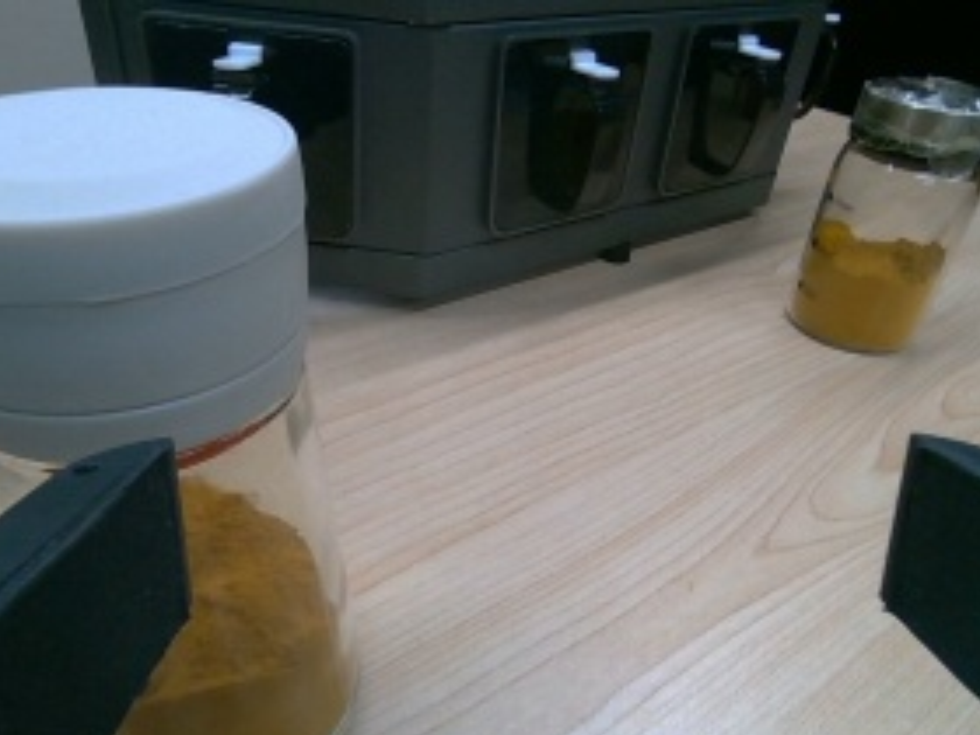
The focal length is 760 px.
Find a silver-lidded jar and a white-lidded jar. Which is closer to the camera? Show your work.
Silver-lidded jar: at (897, 218), depth ≈ 30.5 cm
White-lidded jar: at (117, 435), depth ≈ 11.0 cm
Depths: 11.0 < 30.5
Closer: white-lidded jar
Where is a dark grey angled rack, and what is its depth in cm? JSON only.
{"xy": [467, 120], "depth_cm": 32.0}
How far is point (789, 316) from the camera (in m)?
0.357
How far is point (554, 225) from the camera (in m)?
0.378
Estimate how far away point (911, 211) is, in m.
0.303
